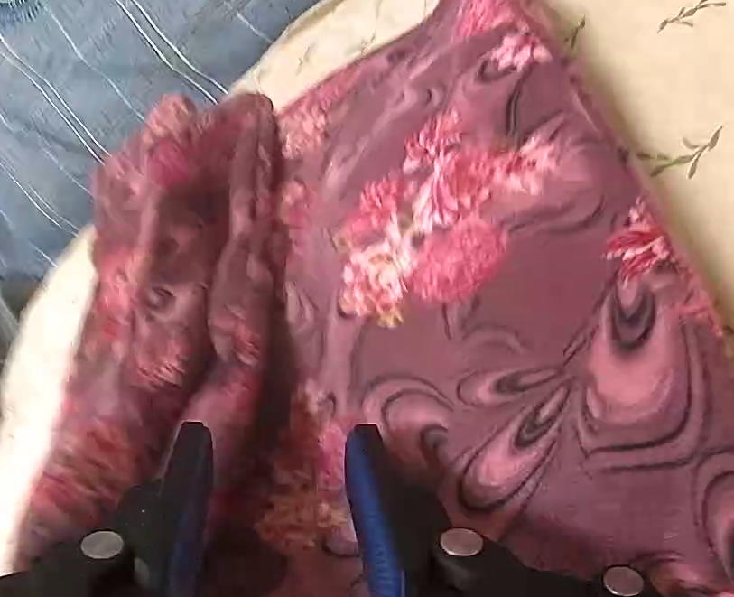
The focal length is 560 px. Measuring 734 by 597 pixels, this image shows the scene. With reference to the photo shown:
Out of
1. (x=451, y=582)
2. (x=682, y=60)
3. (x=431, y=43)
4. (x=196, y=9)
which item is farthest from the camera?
(x=196, y=9)

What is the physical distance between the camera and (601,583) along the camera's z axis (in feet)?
0.24

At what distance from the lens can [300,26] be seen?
403mm

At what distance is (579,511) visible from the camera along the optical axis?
89 mm

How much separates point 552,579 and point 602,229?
0.07 metres

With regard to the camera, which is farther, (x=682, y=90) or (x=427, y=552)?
(x=682, y=90)

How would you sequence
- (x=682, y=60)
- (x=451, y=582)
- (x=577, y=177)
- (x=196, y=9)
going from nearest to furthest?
(x=451, y=582)
(x=577, y=177)
(x=682, y=60)
(x=196, y=9)

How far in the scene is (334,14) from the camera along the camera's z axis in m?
0.35

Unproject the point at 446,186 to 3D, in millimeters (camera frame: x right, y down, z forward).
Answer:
(22, -30, 145)

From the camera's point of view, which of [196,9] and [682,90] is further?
[196,9]

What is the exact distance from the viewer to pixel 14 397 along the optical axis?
1.660ft

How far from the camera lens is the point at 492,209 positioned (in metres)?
0.13

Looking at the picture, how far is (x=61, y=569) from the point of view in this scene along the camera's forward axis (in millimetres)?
65

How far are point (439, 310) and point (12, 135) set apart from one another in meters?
0.63

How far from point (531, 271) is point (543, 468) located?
0.139ft

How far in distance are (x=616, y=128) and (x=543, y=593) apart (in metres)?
0.13

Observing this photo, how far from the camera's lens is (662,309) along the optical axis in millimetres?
94

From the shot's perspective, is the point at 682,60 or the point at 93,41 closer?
the point at 682,60

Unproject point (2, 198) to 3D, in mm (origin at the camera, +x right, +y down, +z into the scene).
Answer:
(-471, -133, 602)

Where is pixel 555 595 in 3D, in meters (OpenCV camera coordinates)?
(0.030, 0.044, 0.072)

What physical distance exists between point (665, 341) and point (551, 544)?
0.04 metres

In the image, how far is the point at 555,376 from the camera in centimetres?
10.5

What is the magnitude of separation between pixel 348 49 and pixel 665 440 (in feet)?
0.99
